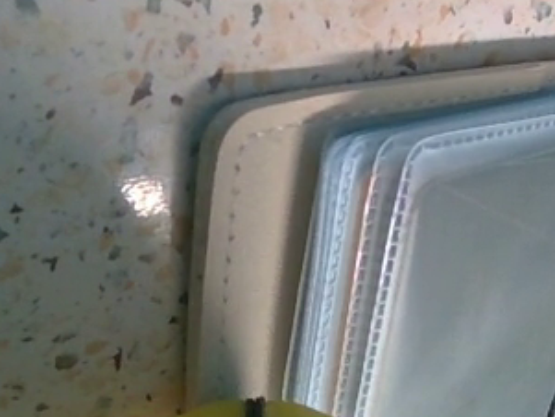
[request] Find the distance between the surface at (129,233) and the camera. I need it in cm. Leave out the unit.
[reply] 7.9
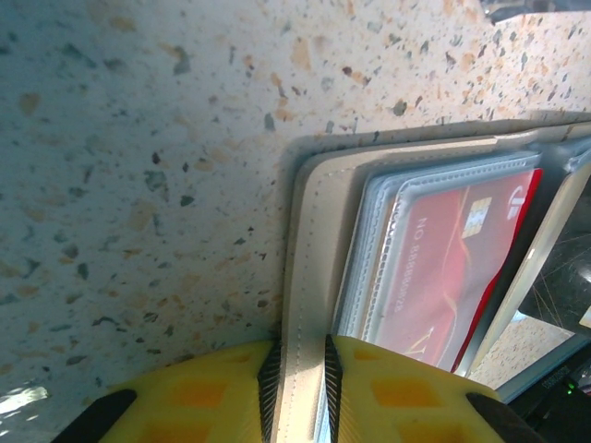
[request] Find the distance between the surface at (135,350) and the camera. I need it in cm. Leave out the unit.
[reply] 6.8
